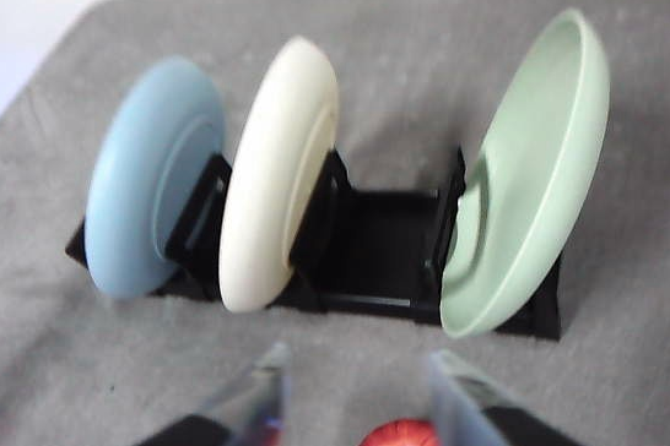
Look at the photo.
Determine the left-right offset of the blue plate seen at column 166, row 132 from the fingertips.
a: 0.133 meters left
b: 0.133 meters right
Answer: a
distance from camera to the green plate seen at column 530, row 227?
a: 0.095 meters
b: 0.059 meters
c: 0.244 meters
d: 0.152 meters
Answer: c
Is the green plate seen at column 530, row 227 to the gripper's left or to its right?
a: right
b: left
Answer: a
